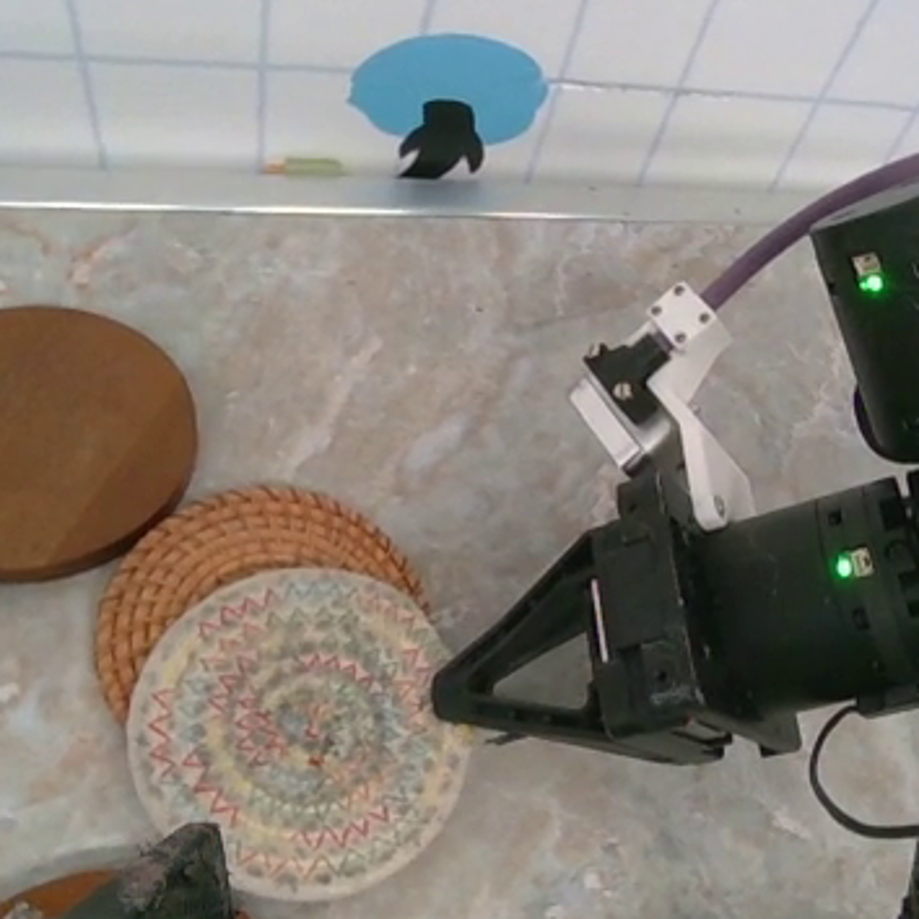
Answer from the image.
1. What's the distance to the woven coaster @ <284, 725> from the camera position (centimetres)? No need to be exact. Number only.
32
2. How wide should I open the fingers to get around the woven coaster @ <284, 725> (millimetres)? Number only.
90
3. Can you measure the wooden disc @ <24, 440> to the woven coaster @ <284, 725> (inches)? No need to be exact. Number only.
5
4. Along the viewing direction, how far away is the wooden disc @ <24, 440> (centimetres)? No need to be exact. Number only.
35
